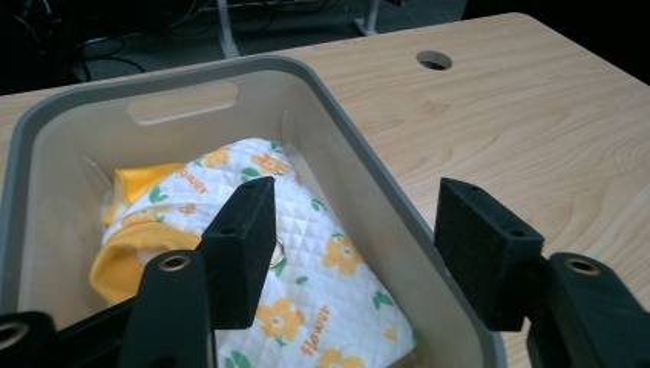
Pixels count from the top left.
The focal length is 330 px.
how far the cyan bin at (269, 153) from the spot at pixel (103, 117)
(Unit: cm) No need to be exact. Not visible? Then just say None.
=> None
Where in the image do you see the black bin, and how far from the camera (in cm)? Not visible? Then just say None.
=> None
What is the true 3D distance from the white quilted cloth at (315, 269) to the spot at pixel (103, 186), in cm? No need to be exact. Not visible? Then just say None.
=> 18
